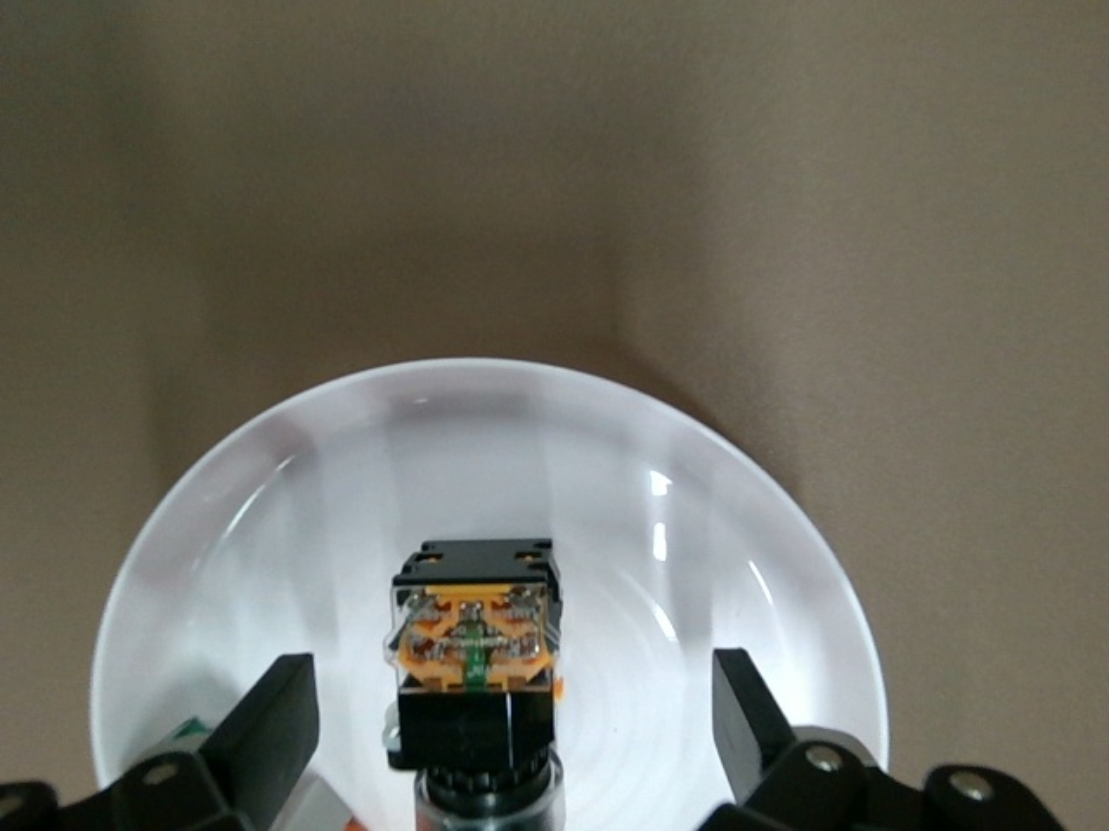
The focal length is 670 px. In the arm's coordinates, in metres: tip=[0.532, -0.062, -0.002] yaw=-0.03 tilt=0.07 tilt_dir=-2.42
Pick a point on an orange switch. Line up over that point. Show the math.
Orange switch: pixel (477, 648)
Spot straight below the gripper: (514, 662)
Error right in the image ≈ -0.004 m
Error up in the image ≈ 0.020 m
Image right, in the arm's axes = (cos(yaw), sin(yaw)) = (cos(-0.03), sin(-0.03)) = (1.000, -0.030)
Image up, in the arm's axes = (-sin(yaw), cos(yaw)) = (0.030, 1.000)
Move = error right · image right + error up · image up = -0.004 · (1.000, -0.030) + 0.020 · (0.030, 1.000) = (-0.003, 0.020) m
New position = tip + move = (0.532, -0.062) + (-0.003, 0.020) = (0.529, -0.042) m
Length of the move = √((-0.003)² + 0.020²) = 0.02022 m
Lined up before moving (within 0.02 m)? 0.02022 ≥ 0.02, so no
